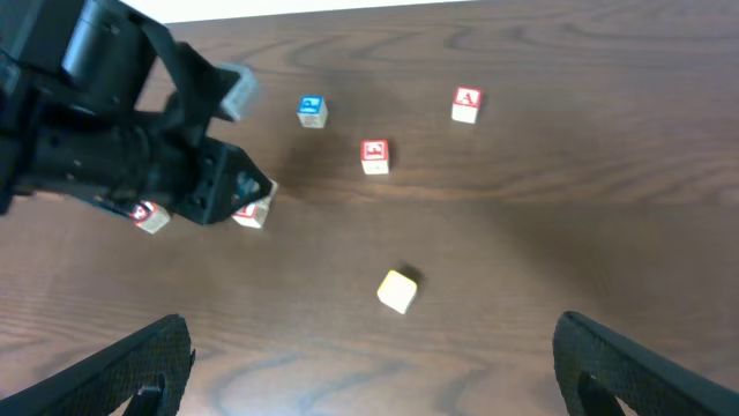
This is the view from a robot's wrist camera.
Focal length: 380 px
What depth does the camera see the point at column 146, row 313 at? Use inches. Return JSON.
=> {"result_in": 17.0}
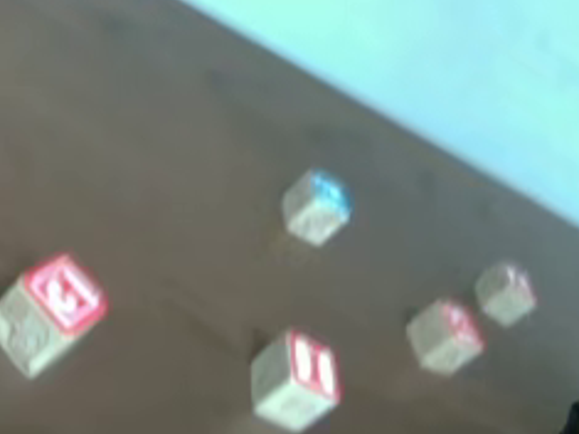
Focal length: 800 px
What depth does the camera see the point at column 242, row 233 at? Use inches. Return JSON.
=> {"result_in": 19.0}
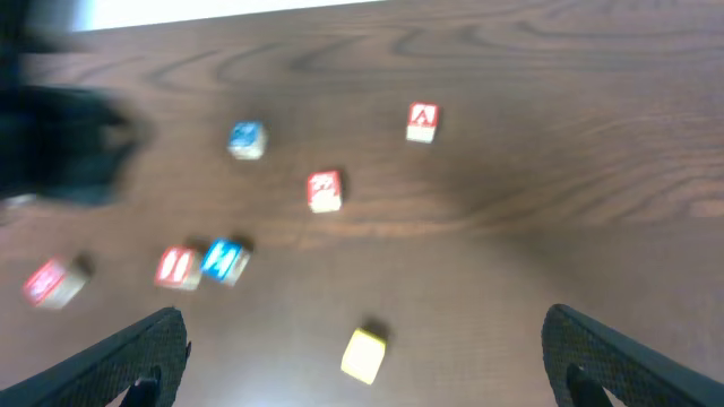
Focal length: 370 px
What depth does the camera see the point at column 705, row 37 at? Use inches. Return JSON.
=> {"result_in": 17.9}
